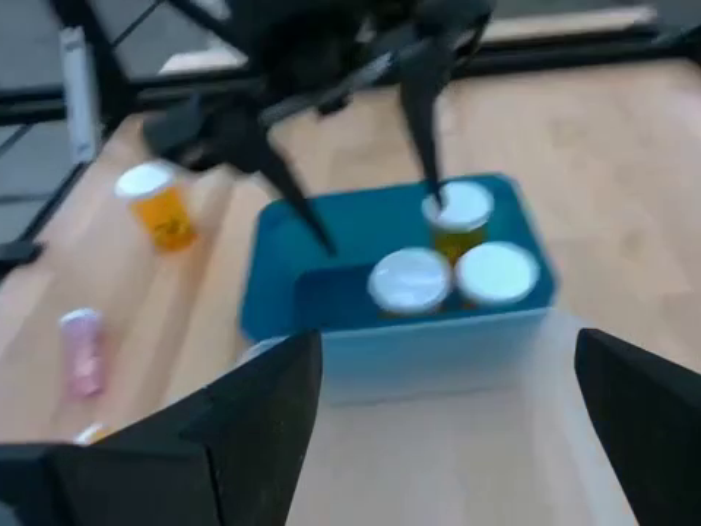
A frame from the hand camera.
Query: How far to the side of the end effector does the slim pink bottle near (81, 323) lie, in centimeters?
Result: 24.1 centimeters to the left
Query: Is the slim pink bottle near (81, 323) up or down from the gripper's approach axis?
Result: Down
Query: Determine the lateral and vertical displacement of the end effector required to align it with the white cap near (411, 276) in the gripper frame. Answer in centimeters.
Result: 0.6 centimeters to the left, 4.8 centimeters down
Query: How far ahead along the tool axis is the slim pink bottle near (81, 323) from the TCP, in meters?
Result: Approx. 0.204 meters
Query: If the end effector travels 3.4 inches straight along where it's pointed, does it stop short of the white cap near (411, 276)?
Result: Yes
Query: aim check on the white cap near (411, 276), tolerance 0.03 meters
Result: No
